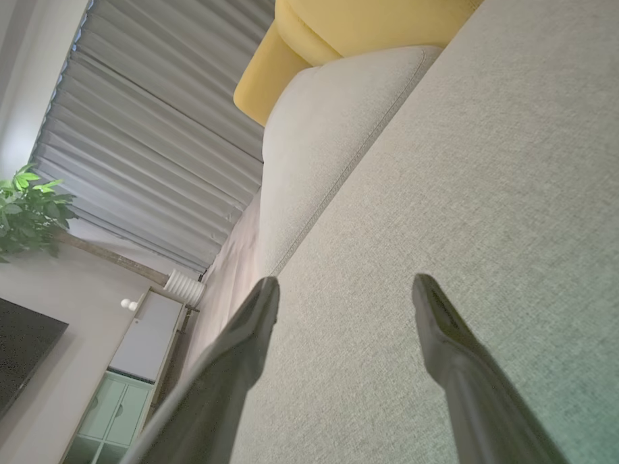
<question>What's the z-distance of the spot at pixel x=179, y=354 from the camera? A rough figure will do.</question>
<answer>2.9 metres.</answer>
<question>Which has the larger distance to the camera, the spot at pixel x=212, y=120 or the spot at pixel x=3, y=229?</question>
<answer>The spot at pixel x=212, y=120.</answer>
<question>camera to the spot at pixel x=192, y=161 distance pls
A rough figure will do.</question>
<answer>3.8 metres.</answer>
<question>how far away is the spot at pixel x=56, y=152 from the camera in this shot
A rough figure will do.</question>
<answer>3.6 metres.</answer>
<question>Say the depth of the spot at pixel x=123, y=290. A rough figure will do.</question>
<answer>3.3 metres.</answer>
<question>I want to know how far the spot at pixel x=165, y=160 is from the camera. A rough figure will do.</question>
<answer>3.7 metres.</answer>
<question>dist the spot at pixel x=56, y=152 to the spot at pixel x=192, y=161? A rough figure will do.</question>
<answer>1.3 metres.</answer>
